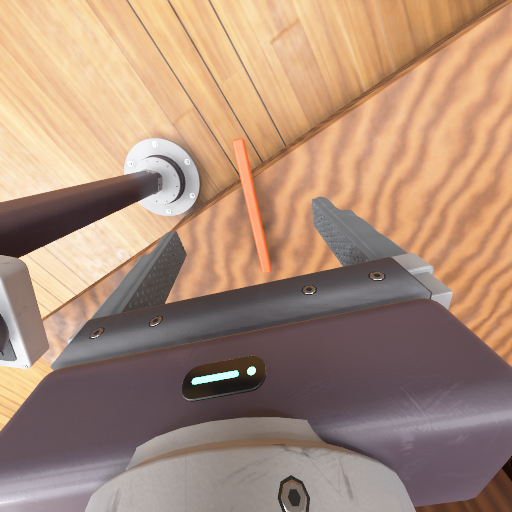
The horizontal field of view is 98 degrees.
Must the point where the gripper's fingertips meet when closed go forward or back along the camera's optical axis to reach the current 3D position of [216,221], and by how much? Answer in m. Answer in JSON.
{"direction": "forward", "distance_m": 0.132}

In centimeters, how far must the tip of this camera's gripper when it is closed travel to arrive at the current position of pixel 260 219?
11.3

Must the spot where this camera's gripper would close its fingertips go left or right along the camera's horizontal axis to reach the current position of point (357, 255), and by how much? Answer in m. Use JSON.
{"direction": "right", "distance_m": 0.056}

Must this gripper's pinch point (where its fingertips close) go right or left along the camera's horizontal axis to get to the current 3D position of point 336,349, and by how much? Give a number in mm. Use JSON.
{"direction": "right", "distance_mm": 26}

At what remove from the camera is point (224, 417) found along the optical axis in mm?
43

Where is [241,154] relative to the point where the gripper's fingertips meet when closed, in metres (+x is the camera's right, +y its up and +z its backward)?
(-0.008, 0.094, -0.072)

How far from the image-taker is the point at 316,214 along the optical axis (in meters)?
0.168

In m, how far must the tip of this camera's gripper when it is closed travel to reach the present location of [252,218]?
0.109

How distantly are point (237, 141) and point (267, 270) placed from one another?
0.171 m

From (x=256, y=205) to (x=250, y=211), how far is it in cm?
1.1

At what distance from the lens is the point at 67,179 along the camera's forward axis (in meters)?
1.121

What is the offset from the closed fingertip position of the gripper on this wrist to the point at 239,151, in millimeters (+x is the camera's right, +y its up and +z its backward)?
(-11, 97, -70)

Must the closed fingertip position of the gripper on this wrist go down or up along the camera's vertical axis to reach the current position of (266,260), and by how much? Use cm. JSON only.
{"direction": "down", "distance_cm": 2.9}

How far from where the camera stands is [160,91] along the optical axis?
0.960 meters

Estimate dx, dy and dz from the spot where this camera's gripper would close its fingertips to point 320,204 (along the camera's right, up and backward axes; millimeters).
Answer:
(55, 14, 24)

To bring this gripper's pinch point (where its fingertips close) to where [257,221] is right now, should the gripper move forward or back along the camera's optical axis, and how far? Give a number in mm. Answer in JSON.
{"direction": "forward", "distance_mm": 107}

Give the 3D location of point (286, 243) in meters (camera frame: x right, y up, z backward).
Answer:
(0.045, 0.019, -0.331)

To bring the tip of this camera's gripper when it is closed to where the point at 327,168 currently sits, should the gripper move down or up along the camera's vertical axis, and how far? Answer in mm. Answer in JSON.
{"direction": "up", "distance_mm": 89}

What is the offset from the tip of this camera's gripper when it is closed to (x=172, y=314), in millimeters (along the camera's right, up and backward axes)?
(-19, -42, 110)
